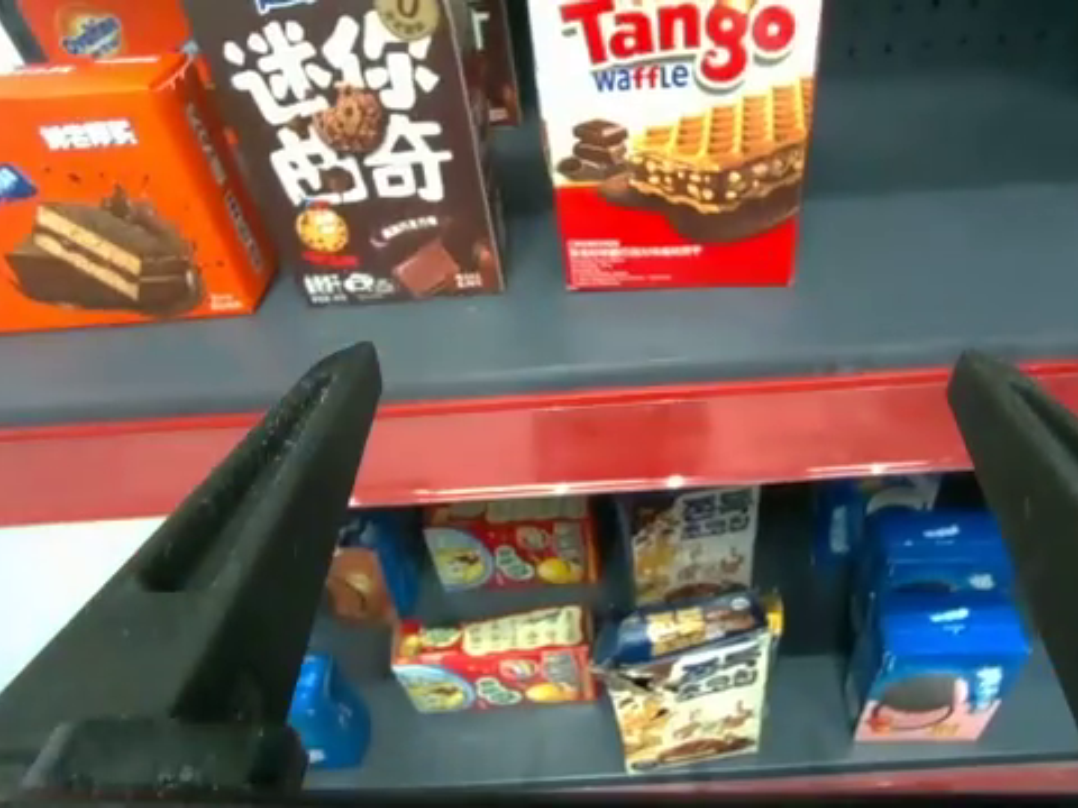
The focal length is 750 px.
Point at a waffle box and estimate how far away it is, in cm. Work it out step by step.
Location: (679, 135)
Edge pixels: (546, 145), (809, 145)
Size in pixels = 809 − 546 = 263 px
Physical size ≈ 9.9 cm
Distance = focal length × physical size ÷ size in pixels = 750 × 9.9 ÷ 263 = 28.2 cm
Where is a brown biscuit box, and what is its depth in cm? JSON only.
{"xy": [351, 147], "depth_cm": 27.7}
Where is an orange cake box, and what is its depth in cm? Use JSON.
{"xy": [46, 191], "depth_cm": 28.7}
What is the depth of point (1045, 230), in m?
0.35
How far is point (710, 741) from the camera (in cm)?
54.7
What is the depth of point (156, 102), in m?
0.27
